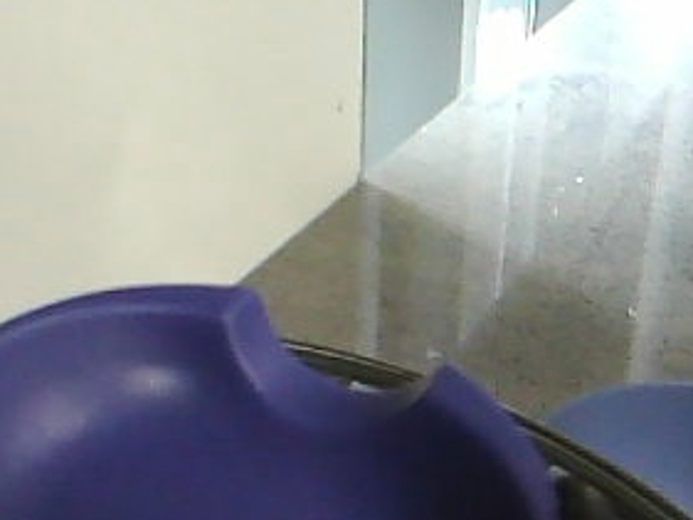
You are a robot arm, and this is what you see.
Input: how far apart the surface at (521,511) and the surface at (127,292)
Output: 4.8 centimetres
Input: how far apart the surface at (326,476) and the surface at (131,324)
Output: 2.7 centimetres
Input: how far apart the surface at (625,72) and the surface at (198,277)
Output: 51.2 centimetres
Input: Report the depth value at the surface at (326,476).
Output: 12.5 centimetres
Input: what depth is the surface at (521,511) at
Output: 11.6 centimetres
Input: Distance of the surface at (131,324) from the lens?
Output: 13.1 centimetres
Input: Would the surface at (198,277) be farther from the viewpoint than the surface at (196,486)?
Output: yes
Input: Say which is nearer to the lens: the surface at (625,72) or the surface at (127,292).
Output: the surface at (127,292)
